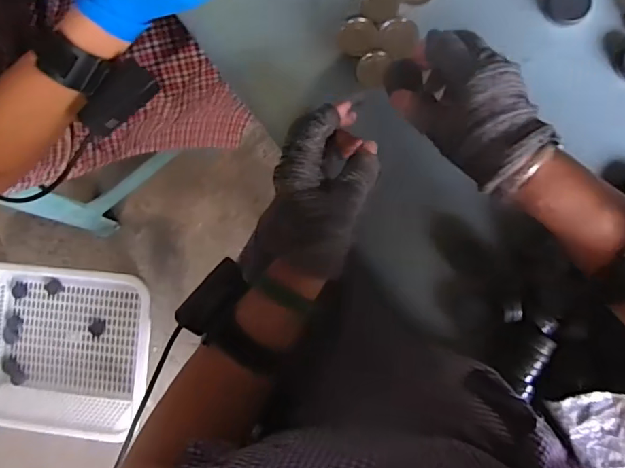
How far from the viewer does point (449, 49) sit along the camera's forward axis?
36.2 centimetres

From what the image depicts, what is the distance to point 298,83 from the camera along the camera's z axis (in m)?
0.46

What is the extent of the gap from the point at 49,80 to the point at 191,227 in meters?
0.78

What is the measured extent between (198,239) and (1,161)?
759mm

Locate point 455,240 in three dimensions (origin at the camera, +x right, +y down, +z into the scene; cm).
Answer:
(11.7, 0.4, 44.5)

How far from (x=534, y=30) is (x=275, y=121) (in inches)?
9.26

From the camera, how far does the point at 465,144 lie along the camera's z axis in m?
0.36

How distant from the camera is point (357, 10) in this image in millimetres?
456

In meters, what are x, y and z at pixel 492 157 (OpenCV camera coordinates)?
(0.118, -0.052, 0.353)

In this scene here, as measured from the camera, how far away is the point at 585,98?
451 mm

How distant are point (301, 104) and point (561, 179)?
0.22m

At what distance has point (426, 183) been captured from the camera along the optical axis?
45.1 cm

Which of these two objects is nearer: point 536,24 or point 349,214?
point 349,214

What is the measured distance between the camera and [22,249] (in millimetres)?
1208

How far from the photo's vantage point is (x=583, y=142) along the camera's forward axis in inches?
17.94

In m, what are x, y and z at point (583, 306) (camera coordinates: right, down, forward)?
(0.209, 0.055, 0.427)

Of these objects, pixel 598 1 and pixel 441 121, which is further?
pixel 598 1

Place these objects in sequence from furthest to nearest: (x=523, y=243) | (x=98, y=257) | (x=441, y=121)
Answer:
(x=98, y=257) → (x=523, y=243) → (x=441, y=121)

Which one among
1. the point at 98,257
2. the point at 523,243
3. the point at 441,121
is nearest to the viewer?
the point at 441,121

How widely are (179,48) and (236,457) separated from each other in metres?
0.41

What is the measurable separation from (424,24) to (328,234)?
21.1 centimetres

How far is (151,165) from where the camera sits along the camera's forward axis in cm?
104.0

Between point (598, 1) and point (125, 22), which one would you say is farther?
point (598, 1)
